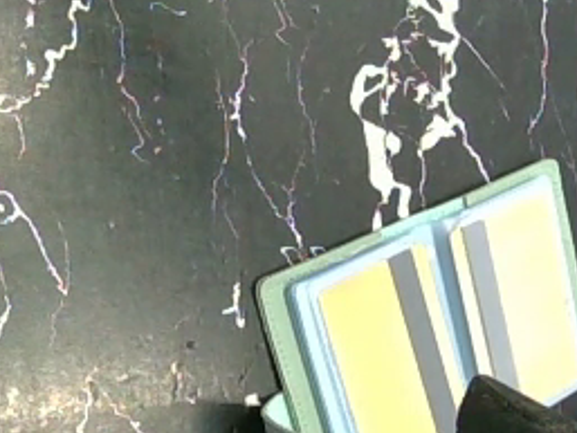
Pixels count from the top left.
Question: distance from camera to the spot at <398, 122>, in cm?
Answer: 34.8 cm

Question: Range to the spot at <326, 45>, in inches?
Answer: 13.0 in

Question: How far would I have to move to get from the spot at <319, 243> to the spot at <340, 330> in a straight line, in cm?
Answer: 3.3 cm

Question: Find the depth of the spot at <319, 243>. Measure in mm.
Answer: 326 mm

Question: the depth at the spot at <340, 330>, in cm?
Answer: 32.0 cm

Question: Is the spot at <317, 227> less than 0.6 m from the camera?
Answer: yes

